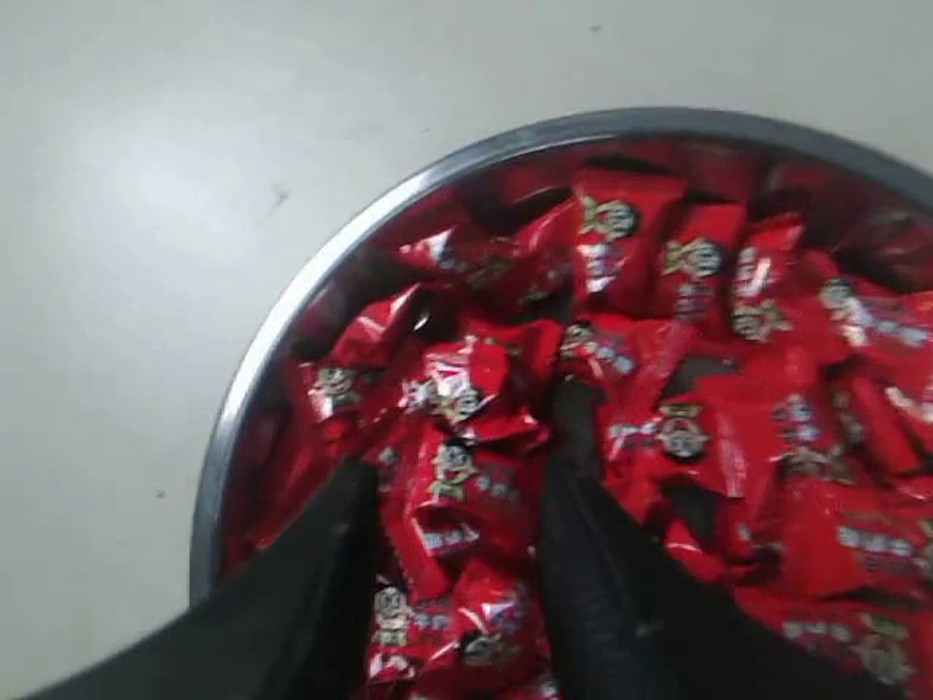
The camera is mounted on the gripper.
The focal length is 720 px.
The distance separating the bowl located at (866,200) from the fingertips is 12.6 cm.
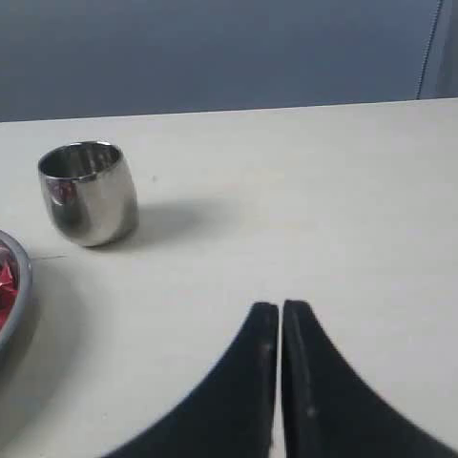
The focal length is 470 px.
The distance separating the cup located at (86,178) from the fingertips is 29.9 cm.
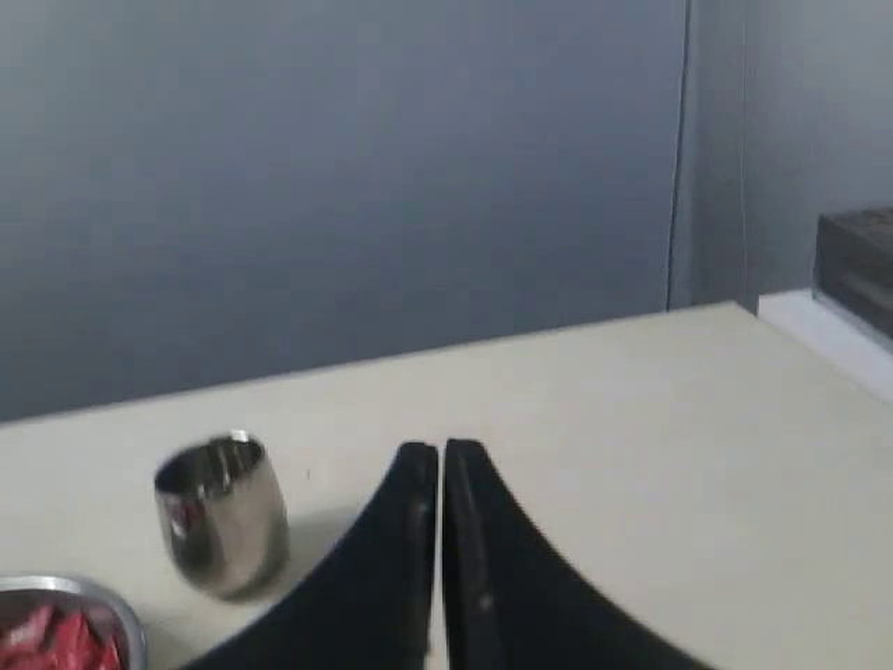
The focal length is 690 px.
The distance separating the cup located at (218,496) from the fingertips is 31.6 cm.
